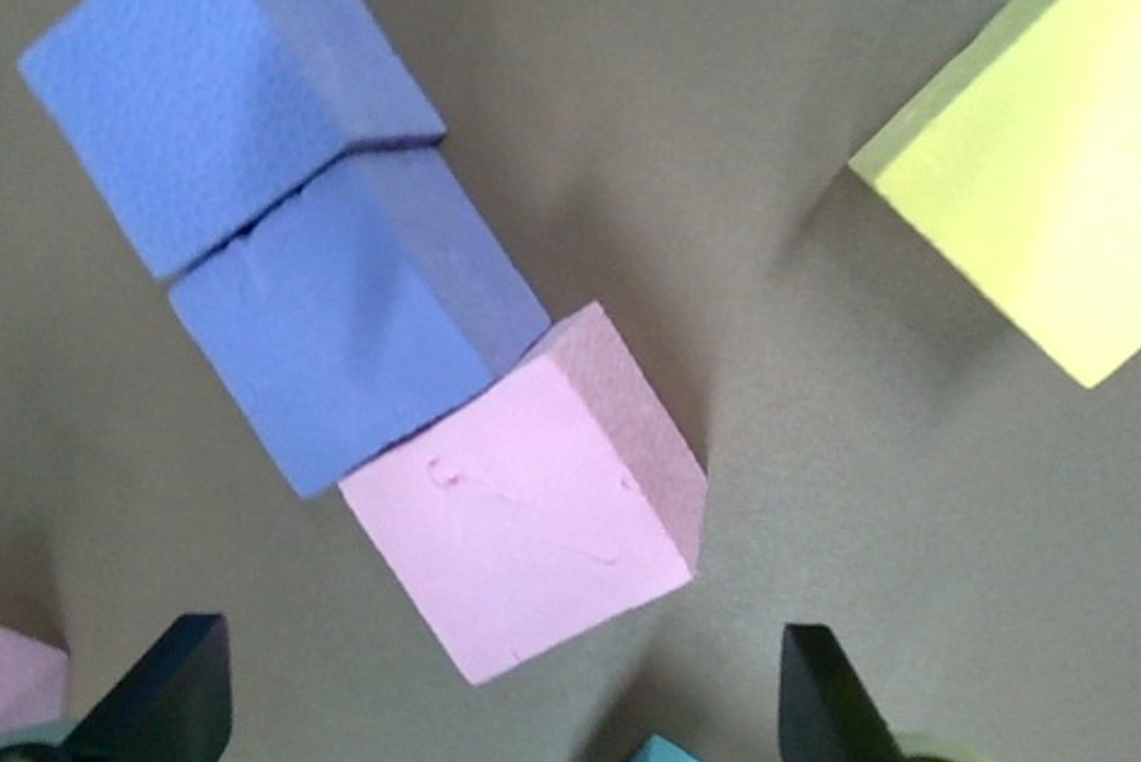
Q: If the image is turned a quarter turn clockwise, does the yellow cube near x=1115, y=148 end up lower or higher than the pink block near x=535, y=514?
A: lower
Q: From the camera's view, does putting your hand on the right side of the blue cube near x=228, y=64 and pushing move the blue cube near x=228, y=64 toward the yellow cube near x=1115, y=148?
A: no
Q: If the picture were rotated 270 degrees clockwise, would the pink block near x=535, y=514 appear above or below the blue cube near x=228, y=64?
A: above
